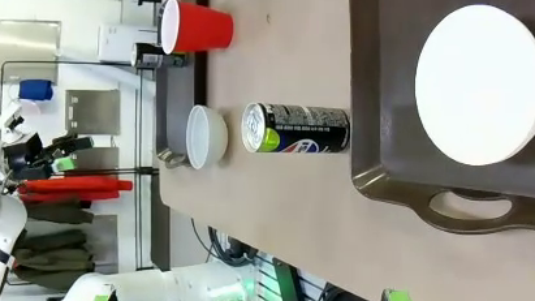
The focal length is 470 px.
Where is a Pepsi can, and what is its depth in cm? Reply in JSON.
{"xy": [300, 128], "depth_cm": 49.4}
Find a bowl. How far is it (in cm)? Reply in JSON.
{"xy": [483, 84], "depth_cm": 27.9}
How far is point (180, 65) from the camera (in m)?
1.005
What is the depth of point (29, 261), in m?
3.537
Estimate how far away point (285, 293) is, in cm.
90.6
